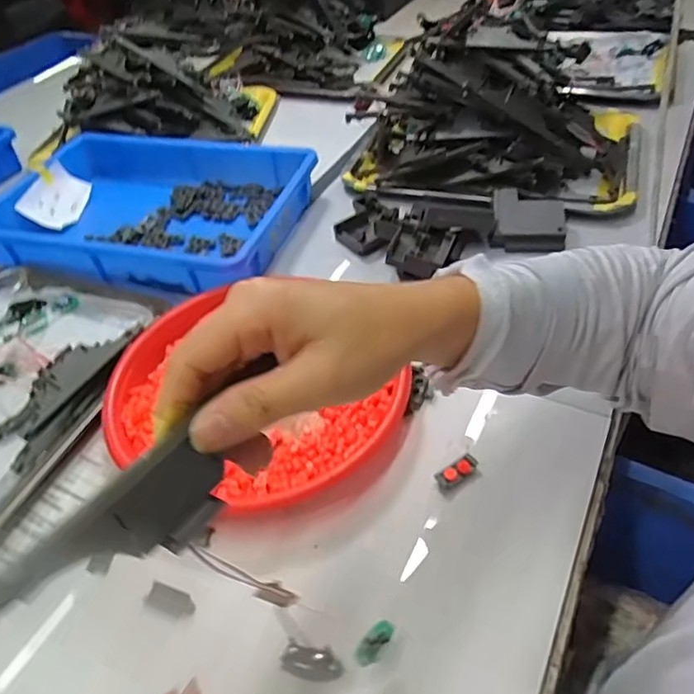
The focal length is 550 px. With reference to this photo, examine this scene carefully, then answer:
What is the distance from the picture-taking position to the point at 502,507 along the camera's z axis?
1.323 ft

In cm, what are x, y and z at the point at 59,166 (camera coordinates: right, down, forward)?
(-39.2, -24.6, 74.9)

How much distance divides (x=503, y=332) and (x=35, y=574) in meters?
0.218

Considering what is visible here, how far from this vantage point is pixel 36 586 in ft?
0.560

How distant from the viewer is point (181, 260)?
1.801 feet

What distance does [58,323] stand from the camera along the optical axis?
0.598 m

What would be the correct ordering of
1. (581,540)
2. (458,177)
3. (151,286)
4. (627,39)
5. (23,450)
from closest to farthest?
(581,540) → (23,450) → (151,286) → (458,177) → (627,39)

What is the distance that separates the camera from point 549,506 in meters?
0.405

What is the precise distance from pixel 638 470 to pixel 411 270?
0.920 feet

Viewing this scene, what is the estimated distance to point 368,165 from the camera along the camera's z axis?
78.0 centimetres

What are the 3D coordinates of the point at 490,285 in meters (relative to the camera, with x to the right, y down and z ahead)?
(0.071, -0.030, 0.274)

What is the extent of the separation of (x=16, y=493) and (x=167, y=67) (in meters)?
0.635

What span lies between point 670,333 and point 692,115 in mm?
738

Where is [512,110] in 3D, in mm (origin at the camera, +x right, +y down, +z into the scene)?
(184, -262, 620)

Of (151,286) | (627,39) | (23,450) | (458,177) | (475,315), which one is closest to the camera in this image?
(475,315)

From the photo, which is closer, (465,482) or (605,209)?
(465,482)

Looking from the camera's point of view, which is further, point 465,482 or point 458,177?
point 458,177

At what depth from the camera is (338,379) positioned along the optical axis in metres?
0.216

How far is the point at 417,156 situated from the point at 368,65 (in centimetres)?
43.7

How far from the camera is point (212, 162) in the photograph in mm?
765

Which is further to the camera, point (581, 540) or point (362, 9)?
point (362, 9)

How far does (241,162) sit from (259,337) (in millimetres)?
602

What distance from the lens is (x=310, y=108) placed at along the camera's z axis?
97.2cm
